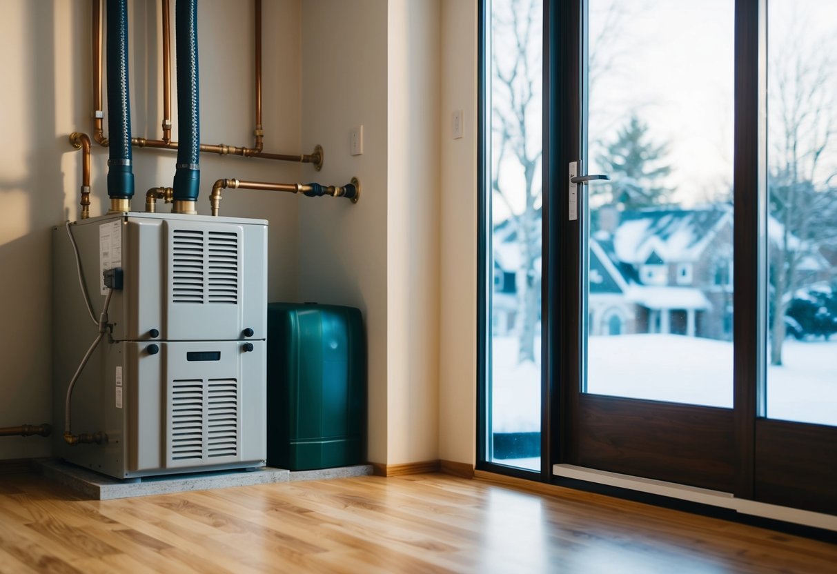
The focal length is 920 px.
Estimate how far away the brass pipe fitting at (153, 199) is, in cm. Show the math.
Opposite edges: (145, 199), (173, 199)
Real span: about 10.5 cm
Span in the image = 173 - 145 = 28 px
Depth = focal length * real span / span in the image = 920 * 10.5 / 28 = 345.0 cm
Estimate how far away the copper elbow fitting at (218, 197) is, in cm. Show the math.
Opposite edges: (238, 180), (212, 215)
Real span: about 17.3 cm
Span in the image = sqrt((238 - 212)^2 + (215 - 180)^2) = 44 px
Depth = focal length * real span / span in the image = 920 * 17.3 / 44 = 361.7 cm
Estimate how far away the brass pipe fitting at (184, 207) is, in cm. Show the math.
Opposite edges: (171, 209), (197, 211)
Real span: about 9.4 cm
Span in the image = sqrt((197 - 171)^2 + (211 - 209)^2) = 26 px
Depth = focal length * real span / span in the image = 920 * 9.4 / 26 = 332.6 cm
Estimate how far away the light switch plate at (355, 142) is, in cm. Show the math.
Opposite edges: (356, 126), (356, 156)
Real span: about 12.2 cm
Span in the image = 156 - 126 = 30 px
Depth = focal length * real span / span in the image = 920 * 12.2 / 30 = 374.1 cm
